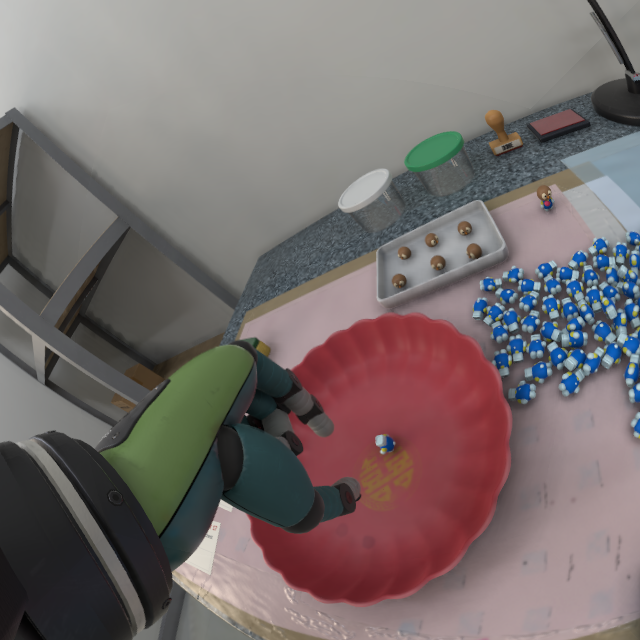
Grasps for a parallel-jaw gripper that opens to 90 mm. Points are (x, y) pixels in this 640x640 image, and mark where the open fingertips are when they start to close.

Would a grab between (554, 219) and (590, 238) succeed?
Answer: No

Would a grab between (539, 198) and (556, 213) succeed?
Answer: Yes

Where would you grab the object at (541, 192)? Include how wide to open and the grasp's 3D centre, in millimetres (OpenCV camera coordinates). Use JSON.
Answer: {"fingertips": [[534, 197], [563, 214]], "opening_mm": 48, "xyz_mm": [238, -119, 249]}

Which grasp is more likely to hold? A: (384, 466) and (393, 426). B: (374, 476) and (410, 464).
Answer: A

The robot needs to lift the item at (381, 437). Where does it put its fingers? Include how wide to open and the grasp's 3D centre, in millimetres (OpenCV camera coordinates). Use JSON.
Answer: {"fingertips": [[373, 450], [407, 440]], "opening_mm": 31, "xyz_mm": [56, 101, 232]}

